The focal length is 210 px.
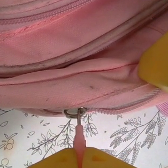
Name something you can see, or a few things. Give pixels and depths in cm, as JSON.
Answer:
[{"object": "bag", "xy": [42, 18], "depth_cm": 12.5}]

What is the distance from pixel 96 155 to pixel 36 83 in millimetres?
59

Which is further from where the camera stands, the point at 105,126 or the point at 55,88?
the point at 105,126

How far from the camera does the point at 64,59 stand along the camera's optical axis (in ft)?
0.424

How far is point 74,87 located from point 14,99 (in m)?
0.037

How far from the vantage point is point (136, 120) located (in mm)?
194

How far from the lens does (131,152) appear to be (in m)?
0.191

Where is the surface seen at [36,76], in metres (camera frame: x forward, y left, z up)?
(0.123, 0.029, 0.005)

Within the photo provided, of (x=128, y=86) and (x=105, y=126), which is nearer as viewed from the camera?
(x=128, y=86)

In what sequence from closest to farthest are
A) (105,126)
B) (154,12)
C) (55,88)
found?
(55,88) < (154,12) < (105,126)

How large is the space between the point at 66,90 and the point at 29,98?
23 millimetres

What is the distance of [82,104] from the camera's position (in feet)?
0.412

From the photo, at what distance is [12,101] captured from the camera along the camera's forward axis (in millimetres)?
124

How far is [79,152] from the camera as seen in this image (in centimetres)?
8.5

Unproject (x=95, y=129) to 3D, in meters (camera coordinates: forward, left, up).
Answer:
(0.184, -0.010, -0.040)

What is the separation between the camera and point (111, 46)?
141 millimetres

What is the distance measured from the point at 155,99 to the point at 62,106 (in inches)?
2.36

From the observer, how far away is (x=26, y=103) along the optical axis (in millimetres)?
123
